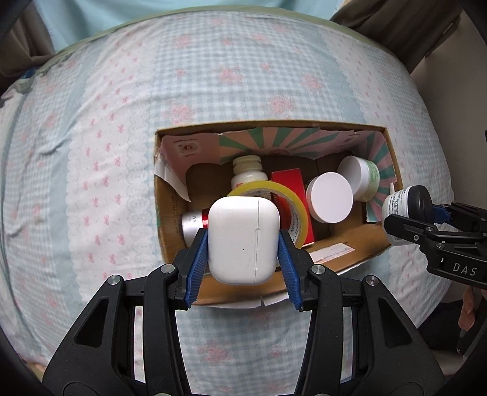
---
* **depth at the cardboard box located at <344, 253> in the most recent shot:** 198 millimeters
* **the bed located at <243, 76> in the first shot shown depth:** 304 millimeters
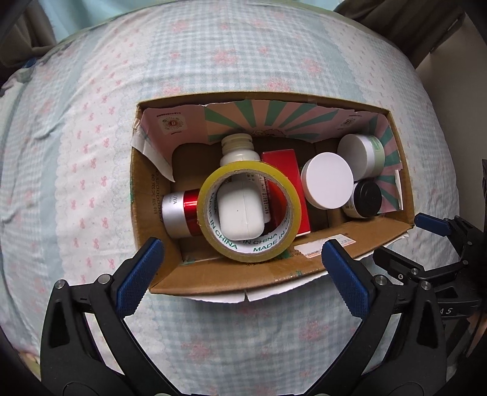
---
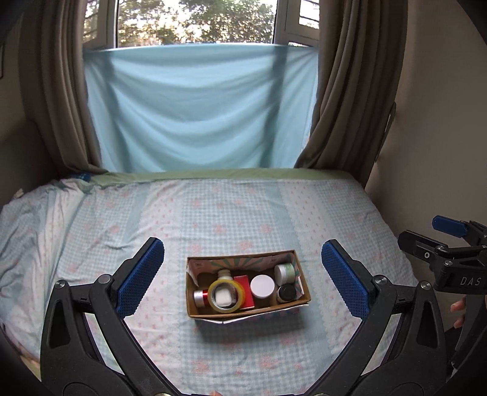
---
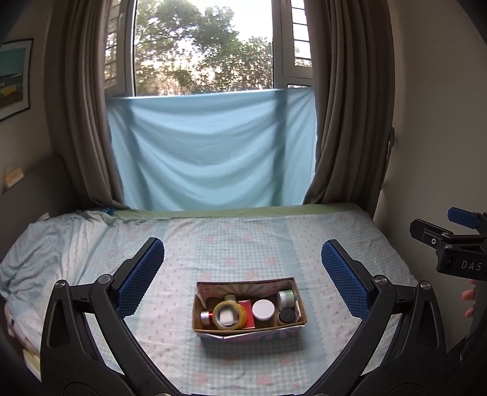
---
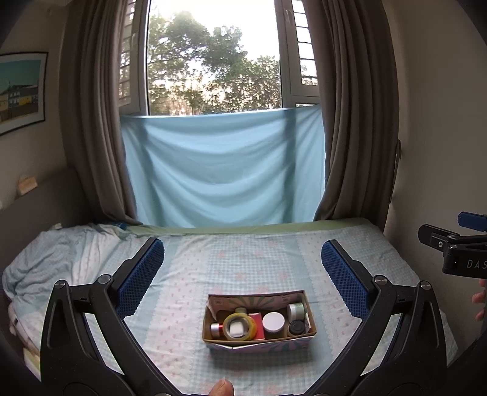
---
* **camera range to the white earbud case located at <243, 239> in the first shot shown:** 96 millimeters
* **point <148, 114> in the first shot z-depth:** 269 millimeters
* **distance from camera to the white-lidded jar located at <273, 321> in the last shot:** 460 millimeters
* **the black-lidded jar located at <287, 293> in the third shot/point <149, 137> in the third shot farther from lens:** Point <149, 137> in the third shot
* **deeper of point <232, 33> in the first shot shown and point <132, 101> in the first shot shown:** Point <232, 33> in the first shot shown
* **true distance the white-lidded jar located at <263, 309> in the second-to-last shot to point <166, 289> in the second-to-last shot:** 364 millimeters
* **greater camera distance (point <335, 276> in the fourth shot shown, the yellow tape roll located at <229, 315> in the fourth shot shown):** The yellow tape roll located at <229, 315> in the fourth shot shown
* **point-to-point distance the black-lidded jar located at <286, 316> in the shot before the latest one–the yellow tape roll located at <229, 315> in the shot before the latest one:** 173 millimeters
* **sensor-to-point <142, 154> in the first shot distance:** 256 millimeters
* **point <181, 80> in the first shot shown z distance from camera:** 288 millimeters
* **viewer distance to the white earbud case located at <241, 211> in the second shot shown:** 177 millimeters
